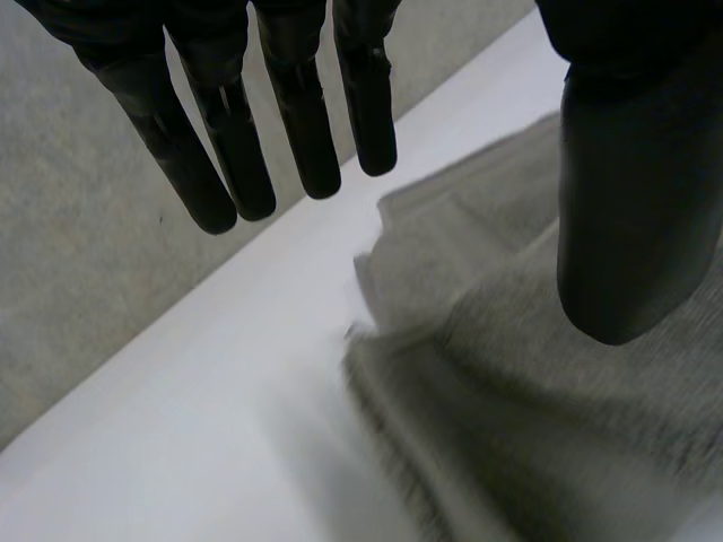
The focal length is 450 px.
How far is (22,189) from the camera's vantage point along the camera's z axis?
0.515 meters

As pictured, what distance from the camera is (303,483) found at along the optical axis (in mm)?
254

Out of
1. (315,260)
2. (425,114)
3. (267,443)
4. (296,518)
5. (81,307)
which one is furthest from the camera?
(425,114)

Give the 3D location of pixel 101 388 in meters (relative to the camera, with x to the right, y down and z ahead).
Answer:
(-0.314, 0.137, 0.528)

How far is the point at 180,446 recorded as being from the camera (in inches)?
13.57

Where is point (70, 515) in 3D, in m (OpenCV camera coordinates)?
(-0.236, 0.195, 0.355)

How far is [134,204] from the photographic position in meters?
0.577

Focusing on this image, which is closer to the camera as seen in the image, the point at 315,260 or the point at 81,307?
the point at 315,260

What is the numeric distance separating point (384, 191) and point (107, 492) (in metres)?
0.396

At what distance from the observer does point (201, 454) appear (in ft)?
1.059

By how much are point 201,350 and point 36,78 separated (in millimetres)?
370

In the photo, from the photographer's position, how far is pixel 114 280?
0.582 meters

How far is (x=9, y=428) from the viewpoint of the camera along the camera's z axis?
555 mm

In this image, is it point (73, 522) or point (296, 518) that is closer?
point (296, 518)

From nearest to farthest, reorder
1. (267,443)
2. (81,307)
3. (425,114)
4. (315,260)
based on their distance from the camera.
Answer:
(267,443)
(315,260)
(81,307)
(425,114)

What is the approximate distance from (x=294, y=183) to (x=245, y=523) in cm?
51.1

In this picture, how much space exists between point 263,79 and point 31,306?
42.3 centimetres

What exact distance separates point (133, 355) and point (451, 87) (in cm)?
61.7

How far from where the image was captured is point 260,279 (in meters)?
0.519

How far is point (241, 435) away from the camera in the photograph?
0.315m

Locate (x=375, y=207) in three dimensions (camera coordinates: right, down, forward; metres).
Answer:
(0.015, -0.076, 0.502)

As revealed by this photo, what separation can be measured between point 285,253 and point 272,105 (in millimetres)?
241
